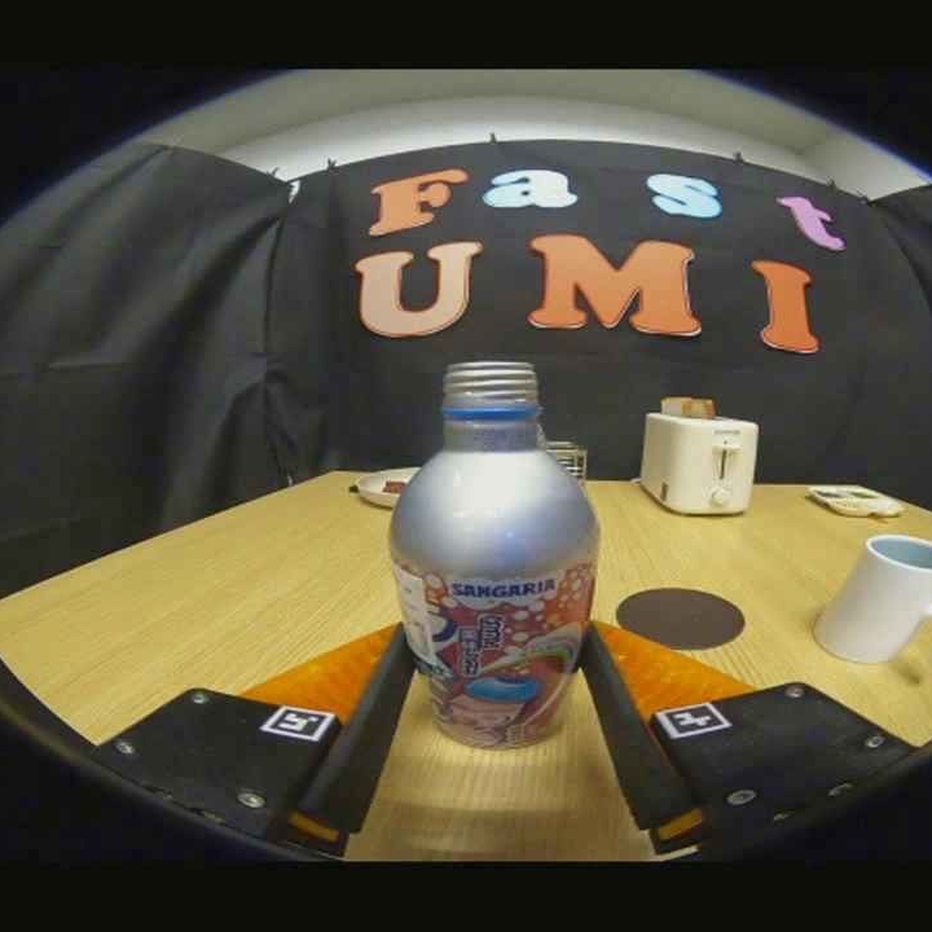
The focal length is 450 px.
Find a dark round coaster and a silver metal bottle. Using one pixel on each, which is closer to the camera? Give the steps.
Dark round coaster: pixel (689, 619), depth ≈ 23.6 cm
Silver metal bottle: pixel (493, 535), depth ≈ 10.2 cm
Compare the depths: 10.2 < 23.6
Answer: silver metal bottle
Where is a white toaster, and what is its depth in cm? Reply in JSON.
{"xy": [700, 448], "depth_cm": 45.1}
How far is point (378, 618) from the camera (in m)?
0.26
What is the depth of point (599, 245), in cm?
68.3
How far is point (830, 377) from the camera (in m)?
0.66
